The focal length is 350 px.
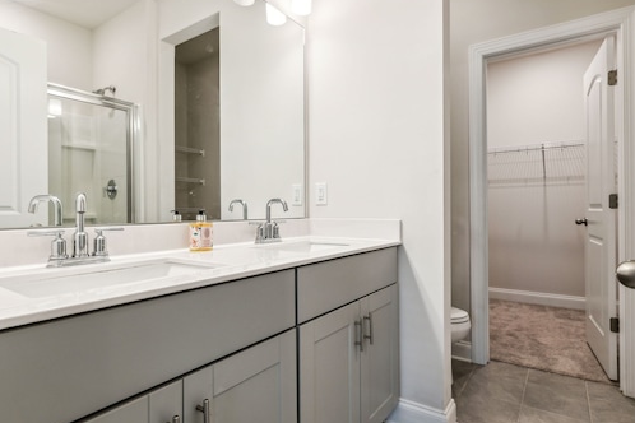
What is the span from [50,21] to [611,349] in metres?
2.88

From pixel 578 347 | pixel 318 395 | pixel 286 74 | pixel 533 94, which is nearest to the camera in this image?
pixel 318 395

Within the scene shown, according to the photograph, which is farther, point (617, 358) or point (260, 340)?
point (617, 358)

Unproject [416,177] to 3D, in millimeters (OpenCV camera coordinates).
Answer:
(439, -150, 1543)

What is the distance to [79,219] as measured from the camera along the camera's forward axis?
102 centimetres

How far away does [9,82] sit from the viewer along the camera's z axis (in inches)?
37.7

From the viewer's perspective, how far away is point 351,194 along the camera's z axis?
174cm

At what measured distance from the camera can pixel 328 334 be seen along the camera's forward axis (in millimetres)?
1135

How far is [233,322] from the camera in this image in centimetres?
83

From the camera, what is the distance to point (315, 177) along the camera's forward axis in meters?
1.87

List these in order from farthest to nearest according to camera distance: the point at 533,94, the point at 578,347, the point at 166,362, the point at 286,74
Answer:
1. the point at 533,94
2. the point at 578,347
3. the point at 286,74
4. the point at 166,362

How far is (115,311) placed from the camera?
0.62m

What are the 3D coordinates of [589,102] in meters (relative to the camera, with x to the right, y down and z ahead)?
(1.83, -0.73, 2.31)

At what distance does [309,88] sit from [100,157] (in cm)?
111

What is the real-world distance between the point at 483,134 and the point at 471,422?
1.63 m

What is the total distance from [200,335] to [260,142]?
1163 mm

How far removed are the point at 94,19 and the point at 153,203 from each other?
2.00 feet

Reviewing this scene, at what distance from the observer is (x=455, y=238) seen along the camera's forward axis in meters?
2.29

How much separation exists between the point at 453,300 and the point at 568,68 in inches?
103

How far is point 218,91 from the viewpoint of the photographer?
5.09ft

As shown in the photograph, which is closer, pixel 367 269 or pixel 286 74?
pixel 367 269

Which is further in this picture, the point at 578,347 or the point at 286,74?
the point at 578,347

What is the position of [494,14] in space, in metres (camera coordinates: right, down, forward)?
(1.15, -1.29, 2.27)
